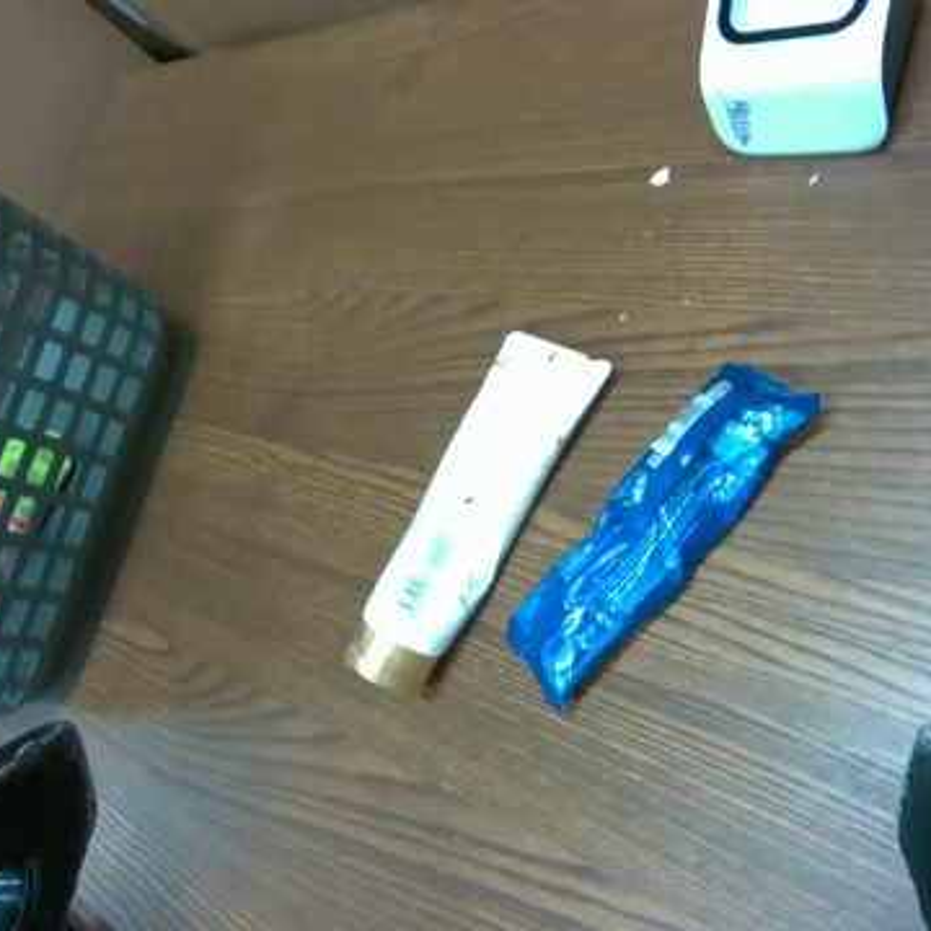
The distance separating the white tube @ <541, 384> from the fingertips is 39.3 cm.
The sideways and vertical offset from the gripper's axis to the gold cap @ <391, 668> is 5.6 cm to the left and 21.7 cm down.
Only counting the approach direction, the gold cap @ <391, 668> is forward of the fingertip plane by 29.2 cm.
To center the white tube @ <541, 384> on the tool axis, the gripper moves 2.6 cm to the right and 8.7 cm down.
